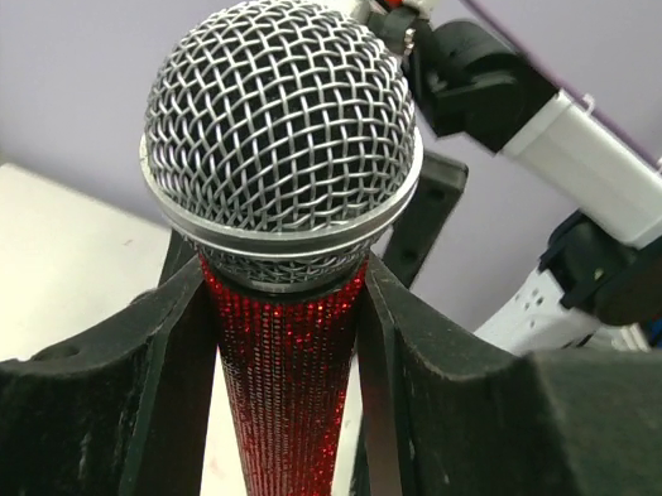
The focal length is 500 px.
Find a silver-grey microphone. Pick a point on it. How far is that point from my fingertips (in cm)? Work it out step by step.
Where the fingertips would meet: pixel (290, 261), depth ≈ 14.9 cm
Silver-grey microphone: pixel (281, 148), depth ≈ 7.5 cm
Forward = object depth − fingertip depth = 7.5 − 14.9 = -7.4 cm
Right of the fingertips ≈ 0.2 cm
Down from the fingertips ≈ -2.6 cm
Total distance = √(forward² + right² + down²) = √((-7.4)² + 0.2² + (-2.6)²) = 7.8 cm
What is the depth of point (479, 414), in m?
0.047
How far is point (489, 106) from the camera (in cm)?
29.2
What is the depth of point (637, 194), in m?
0.370
